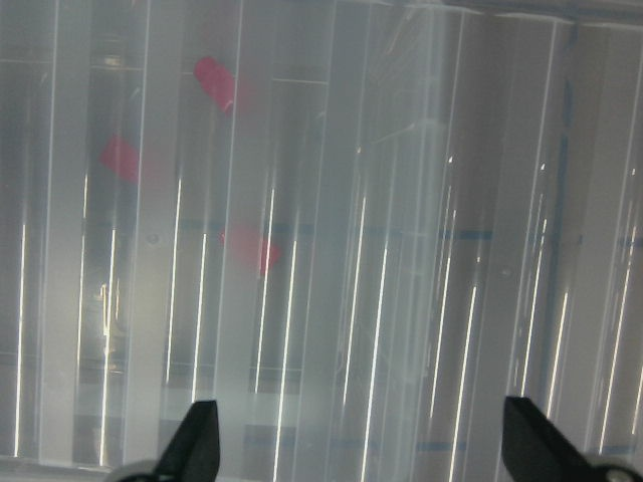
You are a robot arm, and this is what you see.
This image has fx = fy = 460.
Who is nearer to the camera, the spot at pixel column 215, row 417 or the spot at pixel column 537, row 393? The spot at pixel column 215, row 417
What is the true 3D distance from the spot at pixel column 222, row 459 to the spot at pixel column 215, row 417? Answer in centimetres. 39.3 cm
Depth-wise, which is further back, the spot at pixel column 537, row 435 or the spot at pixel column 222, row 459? The spot at pixel column 222, row 459
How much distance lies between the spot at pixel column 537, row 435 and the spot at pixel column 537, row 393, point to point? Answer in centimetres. 44.2 cm
